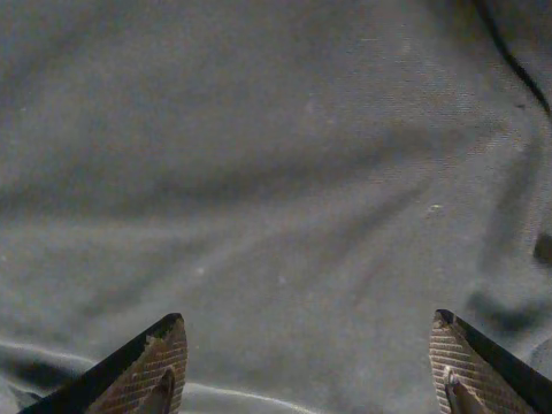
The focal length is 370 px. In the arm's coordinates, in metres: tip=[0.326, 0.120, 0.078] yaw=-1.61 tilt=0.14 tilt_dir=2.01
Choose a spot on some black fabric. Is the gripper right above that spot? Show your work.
Black fabric: at (300, 171)
Spot straight below the gripper: (330, 187)
Error right in the image: about -0.014 m
Error up in the image: about 0.007 m
Image right, in the arm's axes = (cos(yaw), sin(yaw)) = (cos(-1.61), sin(-1.61)) = (-0.039, -0.999)
Image up, in the arm's axes = (-sin(yaw), cos(yaw)) = (0.999, -0.039)
Move = error right * image right + error up * image up = -0.014 * (-0.039, -0.999) + 0.007 * (0.999, -0.039) = (0.008, 0.014) m
Goal = tip + move = (0.326, 0.120) + (0.008, 0.014) = (0.334, 0.134) m
Distance to move = sqrt(0.008^2 + 0.014^2) = 0.016 m
Lined up (within 0.02 m)? 0.016 < 0.02, so yes
